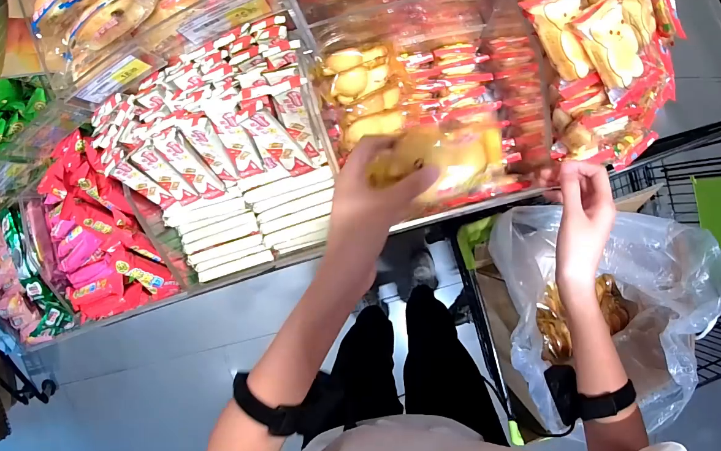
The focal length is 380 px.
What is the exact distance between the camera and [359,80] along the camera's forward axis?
0.421 m

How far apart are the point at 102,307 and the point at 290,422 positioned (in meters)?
0.375

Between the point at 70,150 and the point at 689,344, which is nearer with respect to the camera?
the point at 70,150

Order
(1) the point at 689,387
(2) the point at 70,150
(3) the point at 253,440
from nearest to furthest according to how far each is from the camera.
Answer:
(3) the point at 253,440 < (2) the point at 70,150 < (1) the point at 689,387

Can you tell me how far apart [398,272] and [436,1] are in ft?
3.403

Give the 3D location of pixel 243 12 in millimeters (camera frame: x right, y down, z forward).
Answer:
(-104, -190, 283)

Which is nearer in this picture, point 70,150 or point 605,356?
point 605,356

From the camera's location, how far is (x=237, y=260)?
460 millimetres

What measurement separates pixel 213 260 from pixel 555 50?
1.460ft

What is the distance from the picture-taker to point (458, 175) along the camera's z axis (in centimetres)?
29.7

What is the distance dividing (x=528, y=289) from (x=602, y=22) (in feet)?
1.129

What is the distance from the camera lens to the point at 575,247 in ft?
0.926

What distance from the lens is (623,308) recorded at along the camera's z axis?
673 mm

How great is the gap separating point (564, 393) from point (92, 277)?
2.058ft

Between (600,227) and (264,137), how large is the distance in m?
0.313

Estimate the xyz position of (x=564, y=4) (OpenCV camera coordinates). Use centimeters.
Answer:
(16.0, -18.9, 23.9)

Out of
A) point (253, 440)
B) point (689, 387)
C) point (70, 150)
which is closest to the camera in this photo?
point (253, 440)

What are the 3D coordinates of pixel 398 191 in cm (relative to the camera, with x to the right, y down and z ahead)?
(2.8, -2.6, 28.3)

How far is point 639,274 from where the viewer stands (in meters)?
0.459

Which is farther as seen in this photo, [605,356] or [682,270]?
[682,270]

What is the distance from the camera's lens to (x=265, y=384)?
276 millimetres

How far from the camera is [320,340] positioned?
0.287m

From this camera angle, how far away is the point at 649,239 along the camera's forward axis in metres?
0.449
